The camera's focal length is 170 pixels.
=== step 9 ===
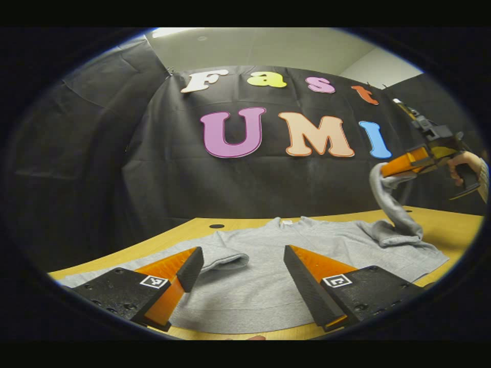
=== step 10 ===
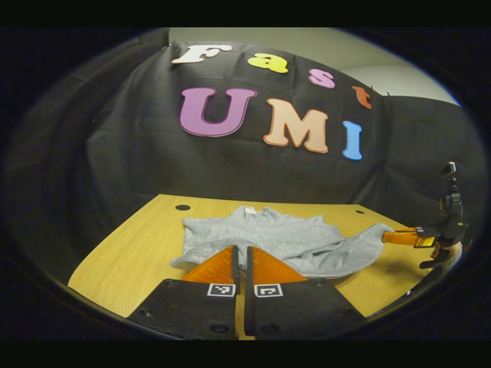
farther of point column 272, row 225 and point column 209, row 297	Point column 272, row 225.
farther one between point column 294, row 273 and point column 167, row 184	Point column 167, row 184.
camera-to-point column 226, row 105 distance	61 cm.
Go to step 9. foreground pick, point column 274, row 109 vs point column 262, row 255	Point column 262, row 255.
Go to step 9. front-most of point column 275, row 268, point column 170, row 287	Point column 170, row 287.
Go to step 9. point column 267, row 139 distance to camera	70 cm.
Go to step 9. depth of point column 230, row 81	73 cm.
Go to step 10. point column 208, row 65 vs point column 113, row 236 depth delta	27 cm.
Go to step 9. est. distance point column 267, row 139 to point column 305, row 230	47 cm.
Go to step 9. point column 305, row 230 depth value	40 cm.
